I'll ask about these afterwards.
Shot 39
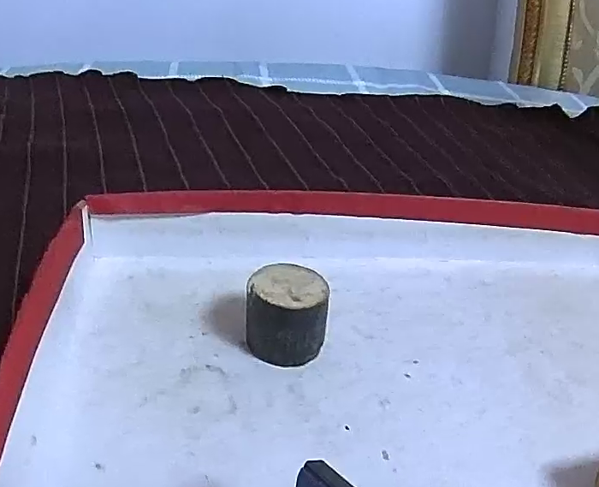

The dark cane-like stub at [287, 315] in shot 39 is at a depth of 23.7 cm.
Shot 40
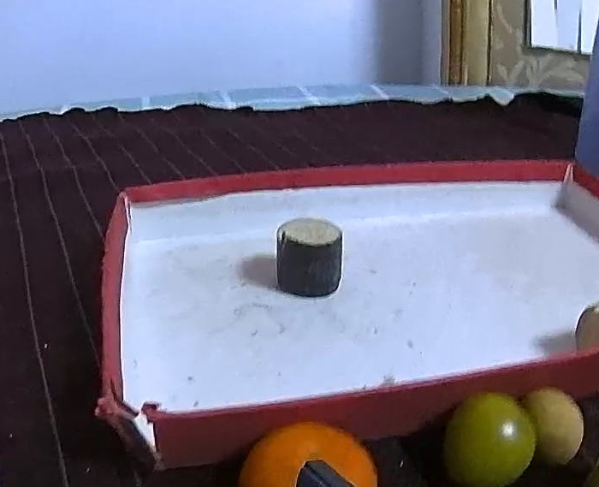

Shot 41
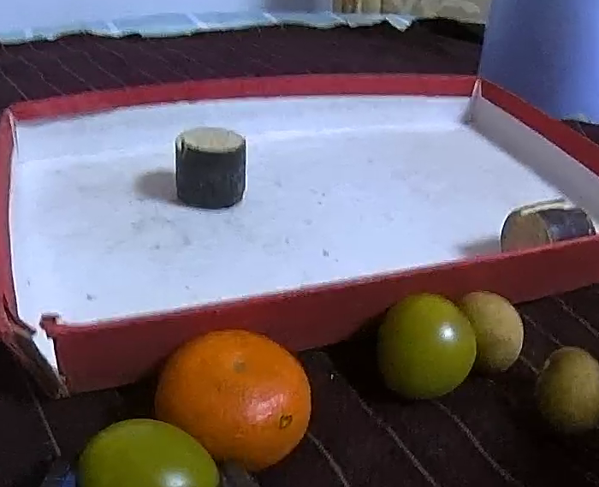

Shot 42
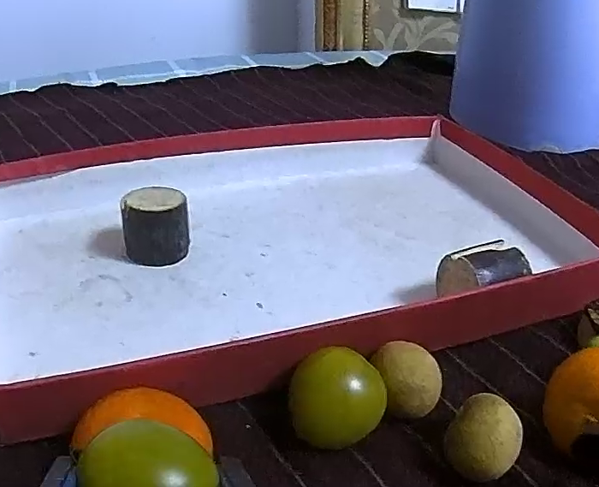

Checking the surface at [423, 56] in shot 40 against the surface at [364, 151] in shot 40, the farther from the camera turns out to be the surface at [423, 56] in shot 40.
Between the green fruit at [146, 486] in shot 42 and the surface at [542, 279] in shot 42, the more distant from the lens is the surface at [542, 279] in shot 42.
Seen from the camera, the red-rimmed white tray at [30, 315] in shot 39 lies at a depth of 21.8 cm.
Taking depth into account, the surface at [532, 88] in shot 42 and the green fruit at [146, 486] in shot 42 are 47.3 cm apart.
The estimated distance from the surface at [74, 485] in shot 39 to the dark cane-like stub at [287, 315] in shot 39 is 9.8 cm.
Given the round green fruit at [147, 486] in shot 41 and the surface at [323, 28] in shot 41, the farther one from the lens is the surface at [323, 28] in shot 41.
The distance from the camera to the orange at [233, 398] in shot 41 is 16.2 cm.
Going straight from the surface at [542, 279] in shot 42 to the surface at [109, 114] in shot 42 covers 38.6 cm.
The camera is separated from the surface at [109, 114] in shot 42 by 51.9 cm.
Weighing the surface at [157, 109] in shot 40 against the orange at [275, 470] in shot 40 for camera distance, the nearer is the orange at [275, 470] in shot 40.
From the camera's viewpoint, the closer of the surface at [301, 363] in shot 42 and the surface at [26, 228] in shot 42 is the surface at [301, 363] in shot 42.
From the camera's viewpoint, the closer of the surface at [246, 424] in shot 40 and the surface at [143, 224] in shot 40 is the surface at [246, 424] in shot 40.
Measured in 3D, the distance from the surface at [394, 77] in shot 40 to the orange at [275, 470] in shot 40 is 88.0 cm.
